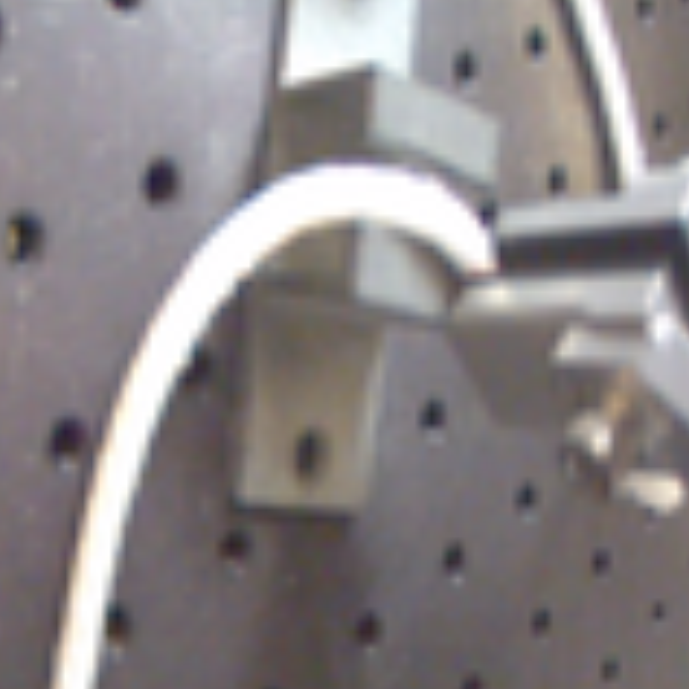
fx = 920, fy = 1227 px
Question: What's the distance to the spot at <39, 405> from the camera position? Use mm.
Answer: 129 mm

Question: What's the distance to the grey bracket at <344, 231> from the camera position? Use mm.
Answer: 134 mm

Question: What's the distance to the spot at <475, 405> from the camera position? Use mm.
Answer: 188 mm

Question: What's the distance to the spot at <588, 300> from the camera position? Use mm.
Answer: 112 mm

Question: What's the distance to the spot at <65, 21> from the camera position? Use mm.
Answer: 129 mm

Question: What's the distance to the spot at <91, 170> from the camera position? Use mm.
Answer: 133 mm

